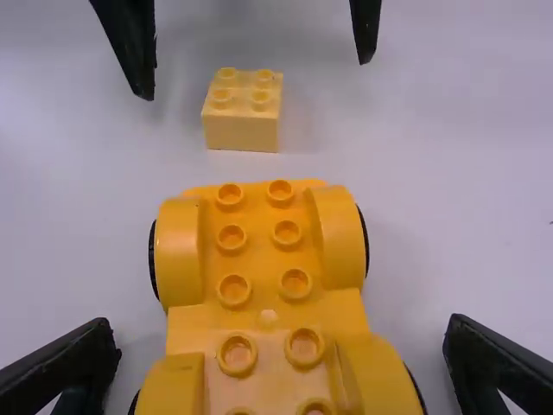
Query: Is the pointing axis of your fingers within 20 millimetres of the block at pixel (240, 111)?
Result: No
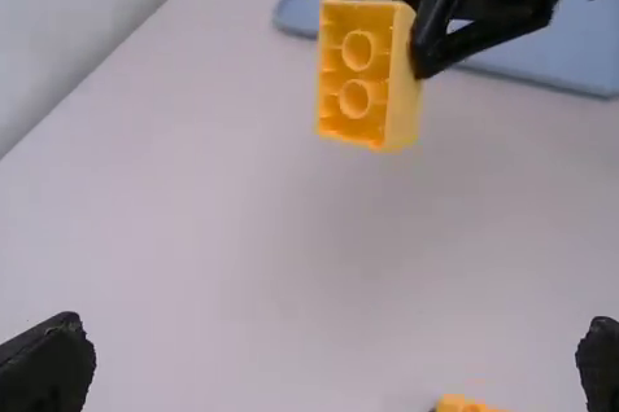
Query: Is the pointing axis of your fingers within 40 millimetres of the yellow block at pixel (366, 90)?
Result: Yes
